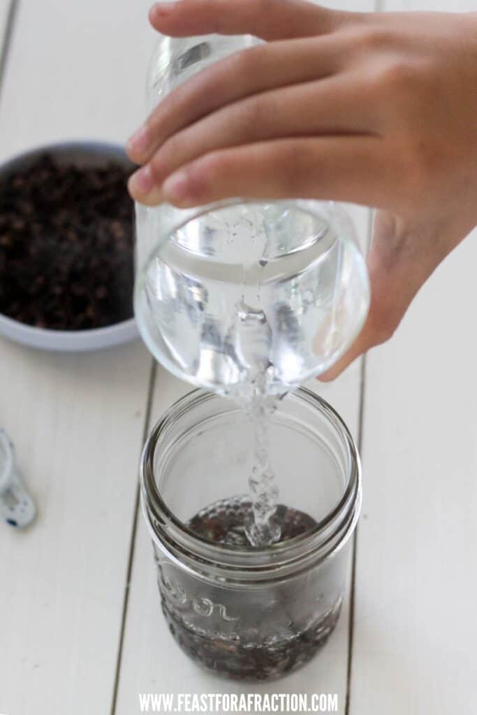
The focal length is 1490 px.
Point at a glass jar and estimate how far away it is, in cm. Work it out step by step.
Position in the image: (231, 572)
Edges: (231, 401), (255, 678)
Size in pixels = sqrt((255 - 231)^2 + (678 - 401)^2) = 278 px
Real size ≈ 12.0 cm
Depth = focal length * real size / size in pixels = 1490 * 12.0 / 278 = 64.3 cm
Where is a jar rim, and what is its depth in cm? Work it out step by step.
Position in the image: (232, 553)
Edges: (142, 507), (359, 510)
Size in pixels = sqrt((359 - 142)^2 + (510 - 507)^2) = 217 px
Real size ≈ 8.7 cm
Depth = focal length * real size / size in pixels = 1490 * 8.7 / 217 = 59.7 cm
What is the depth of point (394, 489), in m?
0.721
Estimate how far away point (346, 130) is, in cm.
49.8
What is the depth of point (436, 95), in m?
0.523
